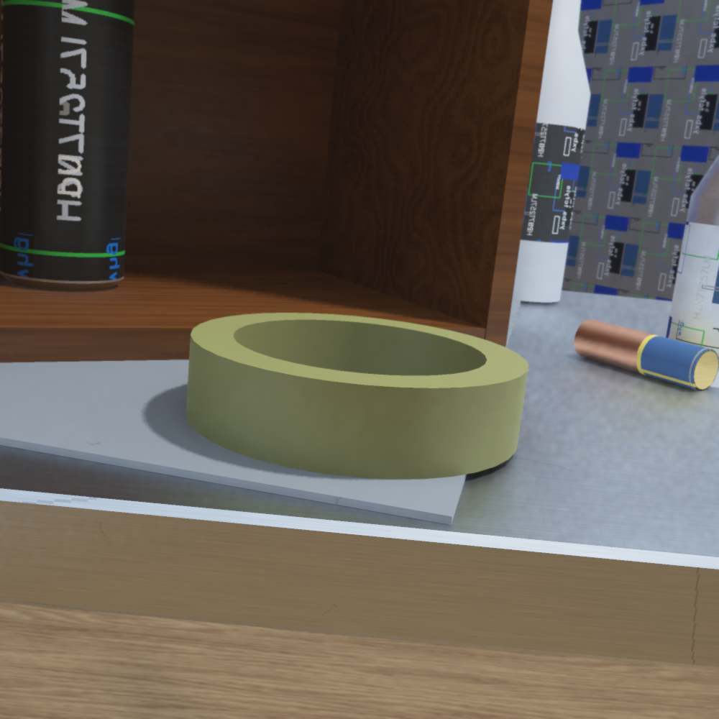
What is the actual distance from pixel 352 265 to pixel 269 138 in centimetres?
8.8

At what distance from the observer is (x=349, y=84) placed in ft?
1.629

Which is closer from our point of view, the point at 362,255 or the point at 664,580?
the point at 664,580

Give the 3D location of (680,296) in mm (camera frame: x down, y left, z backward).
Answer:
(-28, -143, -390)

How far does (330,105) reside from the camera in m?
0.515

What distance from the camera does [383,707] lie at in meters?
1.336

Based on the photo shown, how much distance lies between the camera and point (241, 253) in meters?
0.511

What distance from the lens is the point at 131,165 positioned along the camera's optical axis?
470mm

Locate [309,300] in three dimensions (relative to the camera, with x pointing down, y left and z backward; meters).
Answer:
(-0.028, 0.024, -0.417)

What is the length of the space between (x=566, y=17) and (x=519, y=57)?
0.227m

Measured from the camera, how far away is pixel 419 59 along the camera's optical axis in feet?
1.414

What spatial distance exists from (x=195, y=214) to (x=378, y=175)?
10.7 cm

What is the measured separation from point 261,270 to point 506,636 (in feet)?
1.119

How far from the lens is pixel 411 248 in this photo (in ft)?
1.444

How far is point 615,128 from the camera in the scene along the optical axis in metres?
4.095

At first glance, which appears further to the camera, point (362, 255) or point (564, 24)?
point (564, 24)

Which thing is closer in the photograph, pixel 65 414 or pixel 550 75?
pixel 65 414
